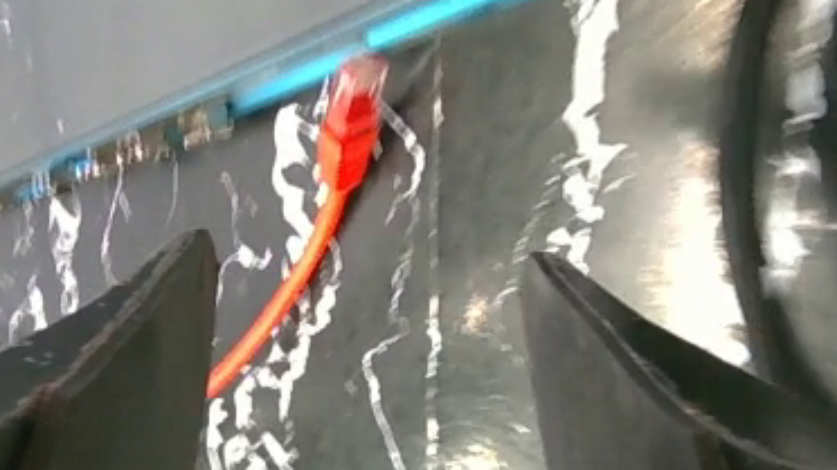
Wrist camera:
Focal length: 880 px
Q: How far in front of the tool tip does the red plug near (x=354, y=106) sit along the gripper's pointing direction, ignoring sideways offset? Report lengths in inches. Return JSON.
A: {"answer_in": 3.1}
